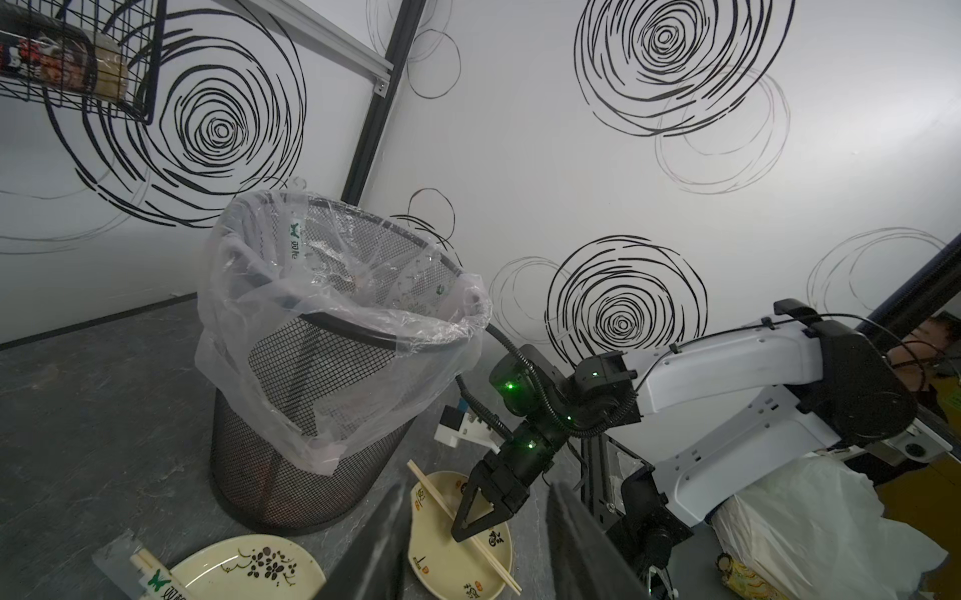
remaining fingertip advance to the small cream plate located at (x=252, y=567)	0.112 m
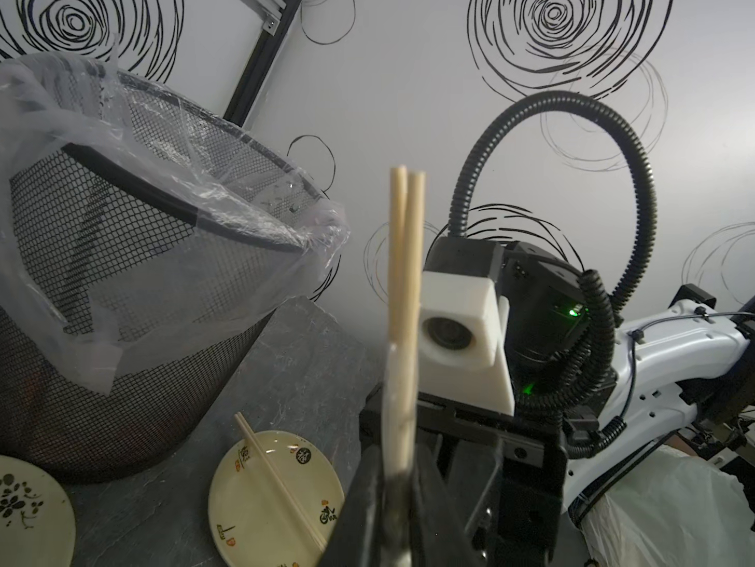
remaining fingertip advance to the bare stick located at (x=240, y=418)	0.222 m
